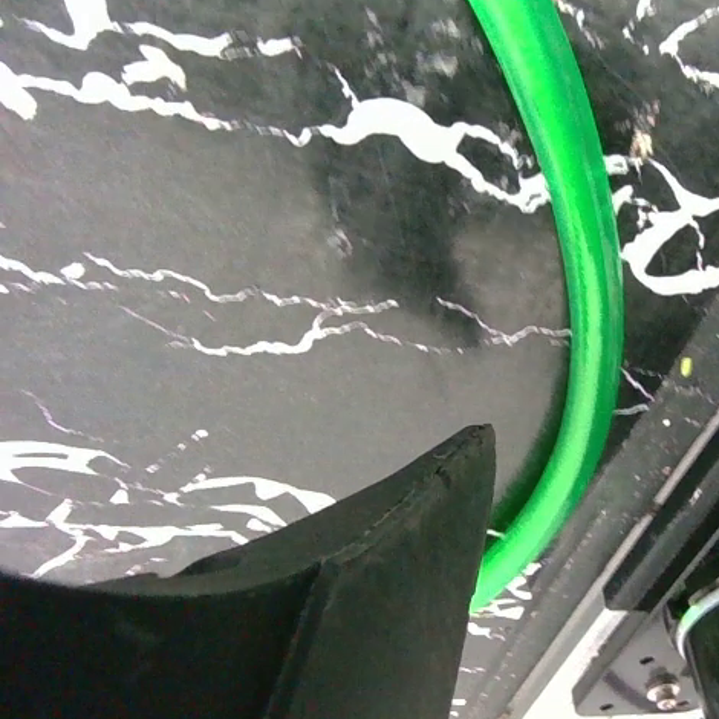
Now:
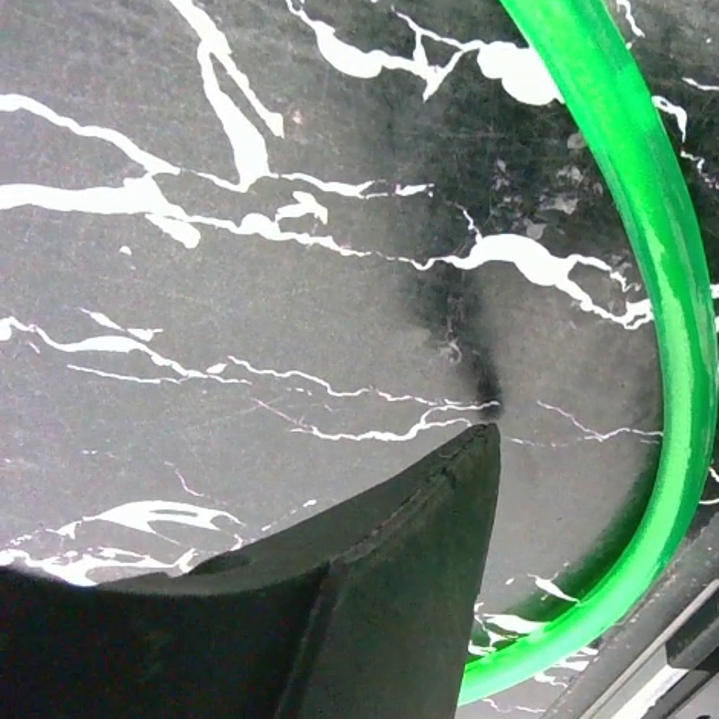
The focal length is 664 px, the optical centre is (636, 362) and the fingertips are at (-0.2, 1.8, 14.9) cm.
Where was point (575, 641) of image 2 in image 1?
[502, 581]
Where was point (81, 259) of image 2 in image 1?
out of view
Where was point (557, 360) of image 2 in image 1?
[454, 249]
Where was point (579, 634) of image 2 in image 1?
[505, 573]
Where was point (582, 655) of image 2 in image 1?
[514, 600]
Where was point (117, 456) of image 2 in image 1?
out of view
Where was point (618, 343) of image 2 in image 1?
[516, 227]
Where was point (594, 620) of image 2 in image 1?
[519, 556]
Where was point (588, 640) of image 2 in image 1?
[514, 579]
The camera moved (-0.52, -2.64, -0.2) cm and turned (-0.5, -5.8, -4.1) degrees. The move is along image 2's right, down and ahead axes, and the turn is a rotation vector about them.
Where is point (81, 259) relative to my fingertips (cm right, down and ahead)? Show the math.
Match in image 1: out of view, so can't triangulate
Depth by eye ≈ 11.4 cm
Right of the camera ≈ -9.7 cm
Down from the camera ≈ -1.8 cm
Offset = (right, down, depth) - fingertips = (-9.7, -1.8, 11.4) - (-0.2, 1.8, 14.9) = (-9.5, -3.6, -3.5) cm
Between the fingers? no
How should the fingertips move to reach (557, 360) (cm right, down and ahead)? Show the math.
Match in image 1: (454, 249)
Lens distortion: small
With the camera's turn undone = (454, 249) rotated by (0.5, 5.8, 4.1) degrees = (533, 235)
Shift in y = 235 - 360 = -125 px
Pixels from centre = 235 - 362 = -127 px
Depth = (focal length * move down - pixels from centre * move ahead) / shift = (664 * (-2.64) - (-127) * (-0.2)) / (-125) = (-1752.96 - 25.4) / (-125) = -1778.36 / (-125) = 14.2 cm
Right of the camera = (x - centre x) * depth / focal length = (557 - 636) * 14.2 / 664 = -1.7 cm
Down from the camera = (y - centre y) * depth / focal length = (360 - 362) * 14.2 / 664 = 0.0 cm
Offset = (right, down, depth) - fingertips = (-1.7, 0.0, 14.2) - (-0.2, 1.8, 14.9) = (-1.5, -1.8, -0.7) cm
Between the fingers? maybe
